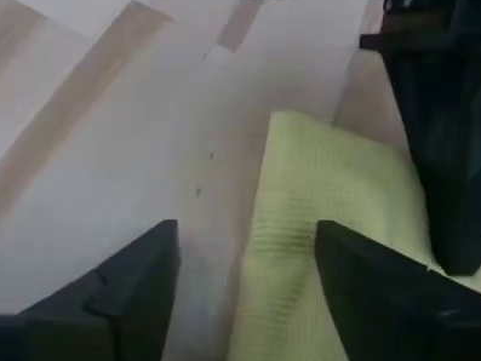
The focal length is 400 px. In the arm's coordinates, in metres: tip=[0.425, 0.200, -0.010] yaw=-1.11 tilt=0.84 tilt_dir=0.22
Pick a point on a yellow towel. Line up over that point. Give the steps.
Yellow towel: pixel (336, 177)
Where the gripper would land: (247, 234)
Gap right in the picture ≈ 0.028 m
Gap up in the picture ≈ 0.018 m
Picture right, in the arm's axes = (cos(yaw), sin(yaw)) = (cos(-1.11), sin(-1.11)) = (0.445, -0.896)
Picture up, in the arm's axes = (-sin(yaw), cos(yaw)) = (0.896, 0.445)
Move = gap right × picture right + gap up × picture up = 0.028 × (0.445, -0.896) + 0.018 × (0.896, 0.445) = (0.029, -0.017) m
New position = tip + move = (0.425, 0.200) + (0.029, -0.017) = (0.454, 0.183) m
Length of the move = √(0.029² + (-0.017)²) = 0.034 m
Lined up before moving (within 0.02 m)? 0.034 ≥ 0.02, so no
